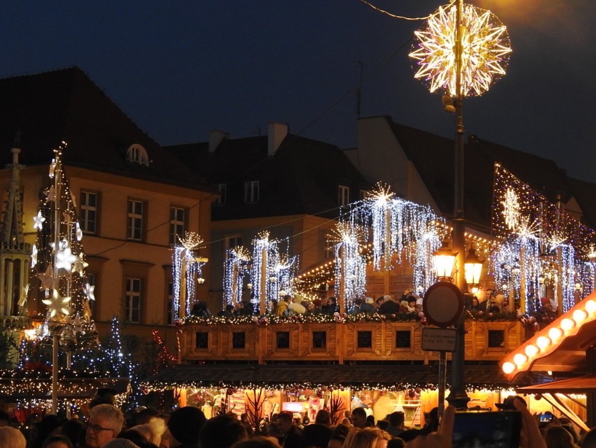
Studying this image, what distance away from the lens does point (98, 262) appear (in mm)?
49393

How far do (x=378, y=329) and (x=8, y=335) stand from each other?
13565 millimetres

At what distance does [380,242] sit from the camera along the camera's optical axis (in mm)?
36287

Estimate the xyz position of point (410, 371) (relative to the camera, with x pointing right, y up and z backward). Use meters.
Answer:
(2.48, -3.25, -27.67)

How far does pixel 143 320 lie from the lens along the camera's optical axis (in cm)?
5080

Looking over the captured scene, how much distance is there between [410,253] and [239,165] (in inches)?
1040

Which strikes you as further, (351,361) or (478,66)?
(351,361)

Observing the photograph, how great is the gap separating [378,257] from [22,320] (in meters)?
10.9

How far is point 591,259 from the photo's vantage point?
41.2 m

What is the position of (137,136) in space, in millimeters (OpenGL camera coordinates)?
(-6769, 3691, -52983)

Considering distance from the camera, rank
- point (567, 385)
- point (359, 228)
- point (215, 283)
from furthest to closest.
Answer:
point (215, 283) > point (359, 228) > point (567, 385)

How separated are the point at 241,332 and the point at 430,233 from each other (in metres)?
6.99

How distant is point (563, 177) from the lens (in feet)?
223

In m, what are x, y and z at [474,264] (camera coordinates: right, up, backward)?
(2.54, -0.59, -18.09)

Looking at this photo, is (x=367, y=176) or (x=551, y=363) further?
(x=367, y=176)

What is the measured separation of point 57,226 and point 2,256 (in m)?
14.1

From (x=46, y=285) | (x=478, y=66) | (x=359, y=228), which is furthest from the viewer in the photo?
(x=359, y=228)

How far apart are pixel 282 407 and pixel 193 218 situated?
2411 centimetres

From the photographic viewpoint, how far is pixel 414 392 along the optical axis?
1124 inches

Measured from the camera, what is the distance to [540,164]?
224ft

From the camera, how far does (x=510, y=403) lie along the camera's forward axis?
6.11 metres

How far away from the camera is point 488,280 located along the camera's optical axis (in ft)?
119

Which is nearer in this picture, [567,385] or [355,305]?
[567,385]
